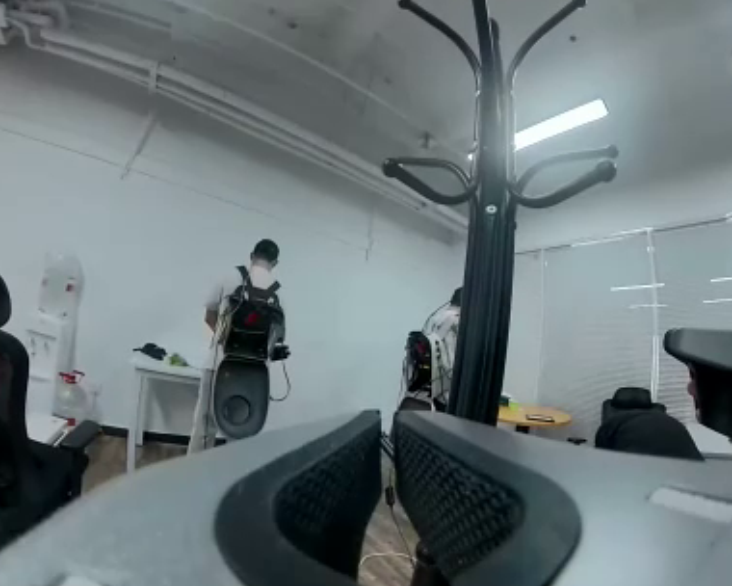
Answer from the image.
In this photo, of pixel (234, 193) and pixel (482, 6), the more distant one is pixel (234, 193).
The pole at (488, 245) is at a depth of 0.3m.
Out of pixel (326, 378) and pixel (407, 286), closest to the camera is pixel (326, 378).
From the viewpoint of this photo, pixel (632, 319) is 2.0m away.
